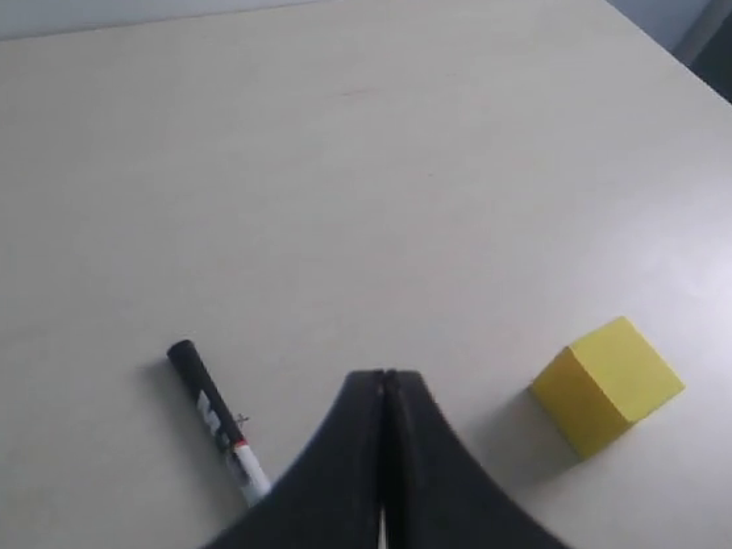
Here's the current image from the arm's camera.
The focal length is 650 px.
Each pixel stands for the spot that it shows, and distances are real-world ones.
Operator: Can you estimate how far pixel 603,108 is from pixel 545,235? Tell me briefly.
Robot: About 9.1 in.
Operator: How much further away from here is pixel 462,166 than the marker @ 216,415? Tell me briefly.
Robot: My estimate is 7.9 in.
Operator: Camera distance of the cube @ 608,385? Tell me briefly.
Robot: Roughly 15.5 in from the viewpoint.
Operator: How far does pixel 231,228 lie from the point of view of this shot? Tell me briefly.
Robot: Close to 19.1 in.
